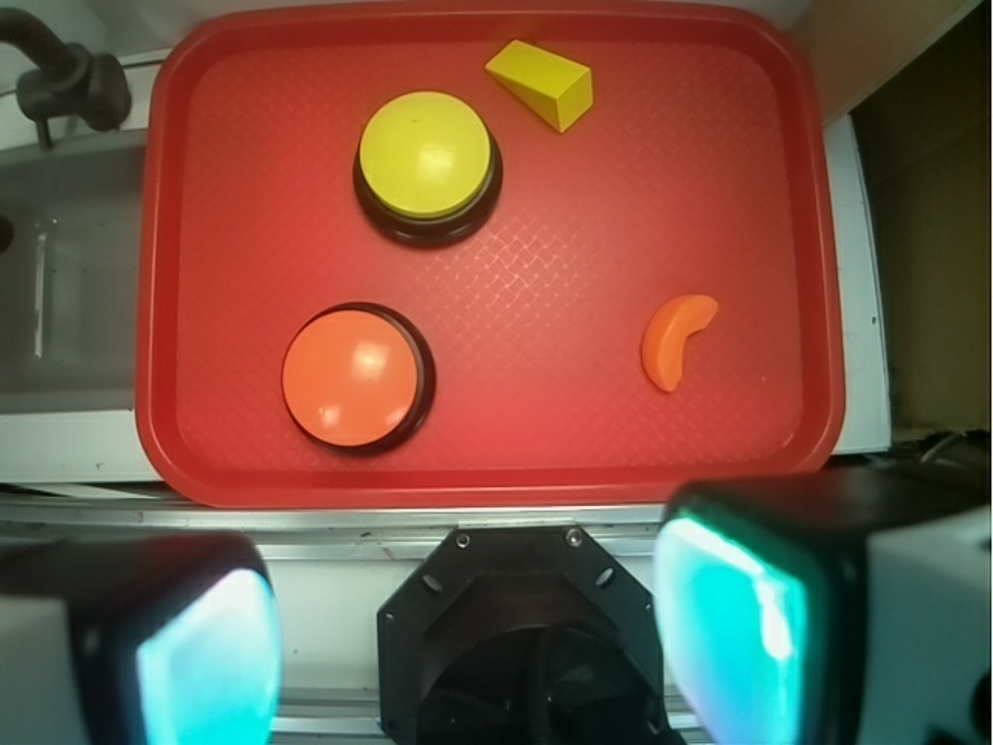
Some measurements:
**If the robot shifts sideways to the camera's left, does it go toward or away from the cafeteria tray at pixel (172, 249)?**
toward

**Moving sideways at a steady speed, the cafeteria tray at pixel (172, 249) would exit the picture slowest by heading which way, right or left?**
right

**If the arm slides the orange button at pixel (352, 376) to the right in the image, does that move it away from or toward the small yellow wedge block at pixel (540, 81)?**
toward

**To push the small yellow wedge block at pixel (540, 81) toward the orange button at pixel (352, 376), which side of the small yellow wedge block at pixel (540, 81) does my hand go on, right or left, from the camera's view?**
right

